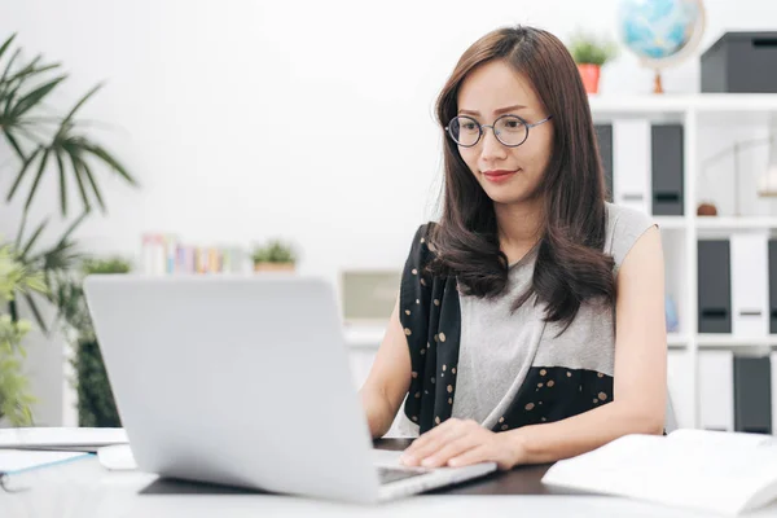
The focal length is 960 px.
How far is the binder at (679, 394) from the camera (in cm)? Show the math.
Edges: (680, 350), (681, 427)
Physical size ≈ 23.9 cm
Apparent size = √((681 − 680)² + (427 − 350)²) = 77 px
Depth = focal length × physical size / apparent size = 960 × 23.9 / 77 = 298.0 cm
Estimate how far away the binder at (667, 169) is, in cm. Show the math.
Edges: (667, 124), (667, 215)
Physical size ≈ 28.6 cm
Apparent size = 215 − 124 = 91 px
Depth = focal length × physical size / apparent size = 960 × 28.6 / 91 = 301.7 cm
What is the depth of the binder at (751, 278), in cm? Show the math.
Edges: (748, 232), (751, 337)
Physical size ≈ 32.5 cm
Apparent size = √((751 − 748)² + (337 − 232)²) = 105 px
Depth = focal length × physical size / apparent size = 960 × 32.5 / 105 = 297.1 cm
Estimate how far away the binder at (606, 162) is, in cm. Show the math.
Edges: (599, 123), (612, 201)
Physical size ≈ 24.6 cm
Apparent size = √((612 − 599)² + (201 − 123)²) = 79 px
Depth = focal length × physical size / apparent size = 960 × 24.6 / 79 = 298.9 cm
